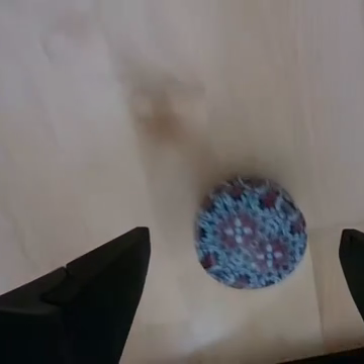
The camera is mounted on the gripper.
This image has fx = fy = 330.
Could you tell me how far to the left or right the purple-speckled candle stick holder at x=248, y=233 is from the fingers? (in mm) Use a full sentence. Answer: The lateral offset of the purple-speckled candle stick holder at x=248, y=233 from the gripper fingertips is 8mm to the right.
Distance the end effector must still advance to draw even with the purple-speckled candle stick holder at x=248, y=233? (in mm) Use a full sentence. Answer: Only counting the approach direction, the purple-speckled candle stick holder at x=248, y=233 is forward of the fingertip plane by 56mm.
